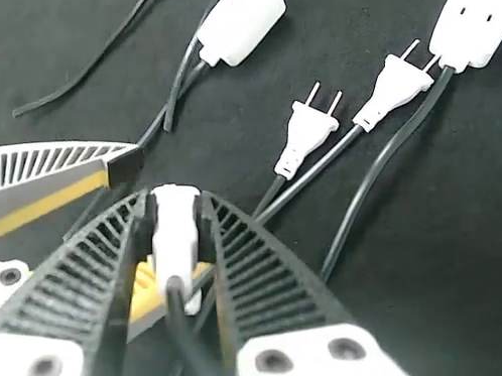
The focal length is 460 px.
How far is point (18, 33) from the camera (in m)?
0.317
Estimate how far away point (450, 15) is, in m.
0.213
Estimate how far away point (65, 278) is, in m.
0.090
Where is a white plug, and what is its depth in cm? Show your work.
Position in the image: (311, 124)
Opposite edges: (288, 126), (326, 137)
Size in the image = √((326 − 288)² + (137 − 126)²) = 40 px
True size ≈ 1.8 cm
Distance = focal length × true size ÷ size in the image = 460 × 1.8 ÷ 40 = 20.7 cm
